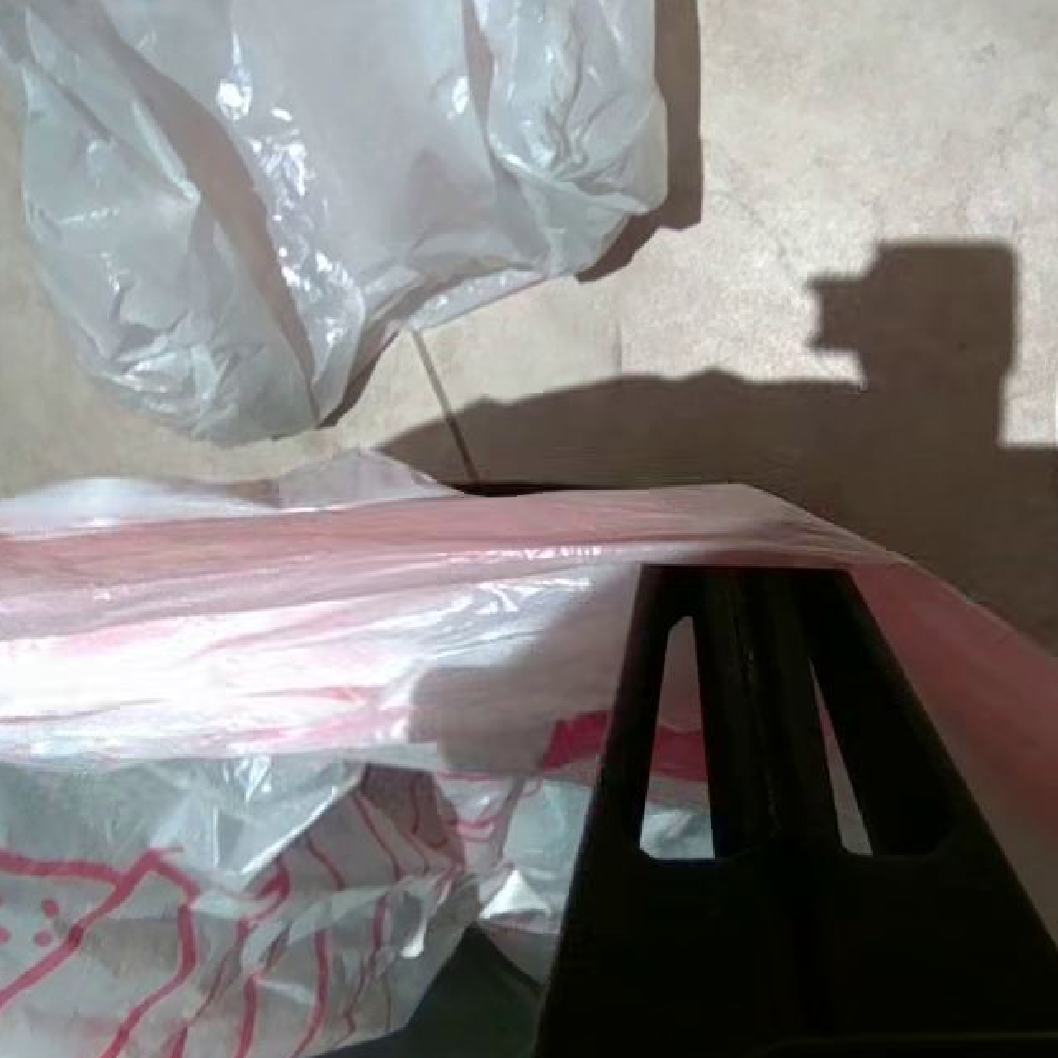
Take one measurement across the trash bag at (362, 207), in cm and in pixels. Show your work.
Real size ≈ 19.5 cm
Opposite edges: (27, 207), (649, 207)
Size in pixels = 649 − 27 = 622 px
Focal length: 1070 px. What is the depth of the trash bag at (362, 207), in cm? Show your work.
Depth = focal length × real size ÷ size in pixels = 1070 × 19.5 ÷ 622 = 33.5 cm
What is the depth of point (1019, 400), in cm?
35.6
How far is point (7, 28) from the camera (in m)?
0.320
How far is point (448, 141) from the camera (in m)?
0.281
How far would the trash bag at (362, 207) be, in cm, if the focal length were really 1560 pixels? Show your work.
Depth = focal length × real size ÷ size in pixels = 1560 × 19.5 ÷ 622 = 48.9 cm
